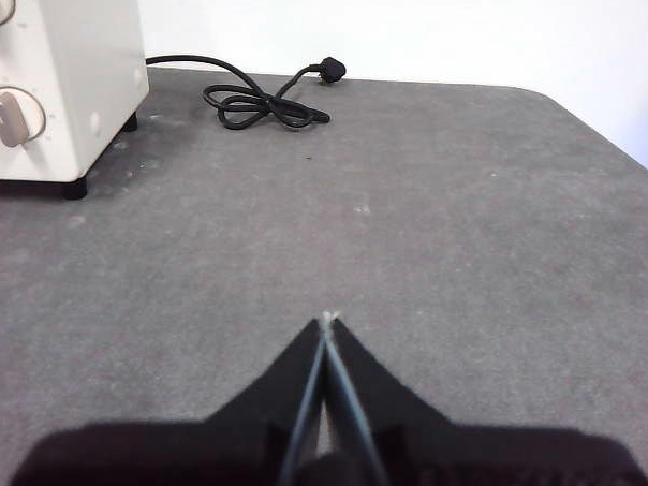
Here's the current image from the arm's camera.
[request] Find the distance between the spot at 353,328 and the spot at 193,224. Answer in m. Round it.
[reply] 0.16 meters
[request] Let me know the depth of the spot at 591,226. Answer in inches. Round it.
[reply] 17 inches
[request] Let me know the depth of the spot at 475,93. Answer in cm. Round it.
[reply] 72 centimeters
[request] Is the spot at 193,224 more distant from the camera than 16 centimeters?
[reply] Yes
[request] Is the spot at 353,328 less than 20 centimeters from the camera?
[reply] No
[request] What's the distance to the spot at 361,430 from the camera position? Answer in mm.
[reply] 80 millimeters
